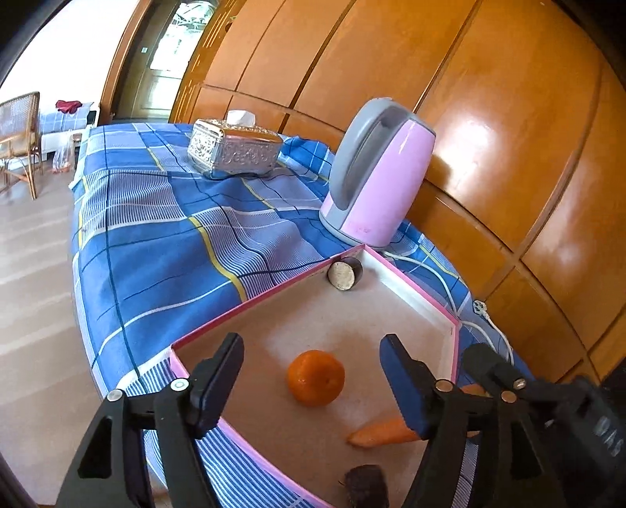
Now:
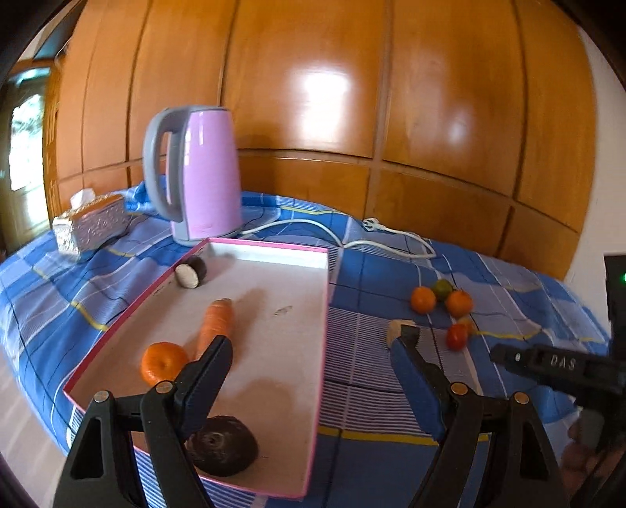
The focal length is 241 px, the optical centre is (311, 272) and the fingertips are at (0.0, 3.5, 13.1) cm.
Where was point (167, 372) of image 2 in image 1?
[326, 390]
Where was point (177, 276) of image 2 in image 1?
[330, 270]
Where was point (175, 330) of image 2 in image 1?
[316, 328]
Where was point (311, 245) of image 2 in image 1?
[441, 304]
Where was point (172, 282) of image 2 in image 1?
[323, 273]
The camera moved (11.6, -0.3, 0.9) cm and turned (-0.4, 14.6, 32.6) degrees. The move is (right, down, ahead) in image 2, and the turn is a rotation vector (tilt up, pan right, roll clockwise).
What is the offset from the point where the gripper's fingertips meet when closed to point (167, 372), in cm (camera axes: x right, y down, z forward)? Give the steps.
Same point in image 1: (326, 390)
Lens distortion: too large to triangulate
Estimated depth ≈ 13.8 cm
Right of the camera ≈ -10.2 cm
Down from the camera ≈ 7.2 cm
From the fingertips = (right, down, depth) - fingertips = (-10.2, 7.2, 13.8) - (0.0, 3.5, 13.1) = (-10.2, 3.7, 0.7) cm
Would closing now pinch that exact spot? no
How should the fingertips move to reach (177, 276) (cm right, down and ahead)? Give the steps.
Same point in image 1: (330, 270)
Lens distortion: too large to triangulate
Estimated depth ≈ 26.6 cm
Right of the camera ≈ -16.7 cm
Down from the camera ≈ 0.6 cm
From the fingertips = (right, down, depth) - fingertips = (-16.7, 0.6, 26.6) - (0.0, 3.5, 13.1) = (-16.7, -2.9, 13.5) cm
Would closing now pinch that exact spot? no
